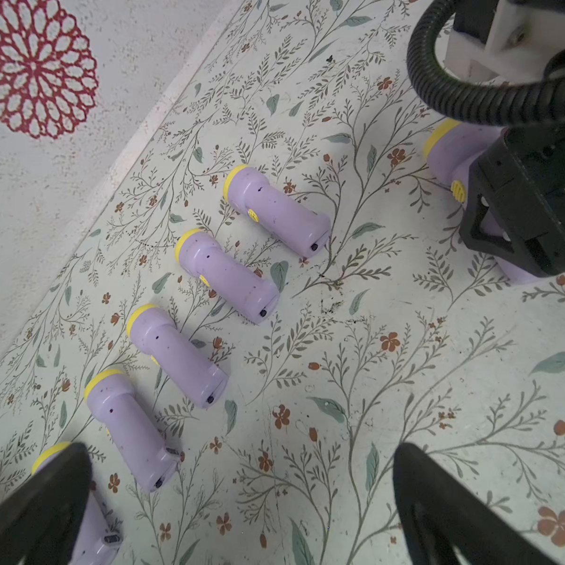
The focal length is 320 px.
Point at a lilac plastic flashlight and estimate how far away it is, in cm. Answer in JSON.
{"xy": [294, 224], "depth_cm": 28.7}
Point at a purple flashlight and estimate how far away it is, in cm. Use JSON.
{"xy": [194, 373], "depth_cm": 29.0}
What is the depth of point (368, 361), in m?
0.25
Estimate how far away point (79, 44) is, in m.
0.44
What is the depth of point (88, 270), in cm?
49.7
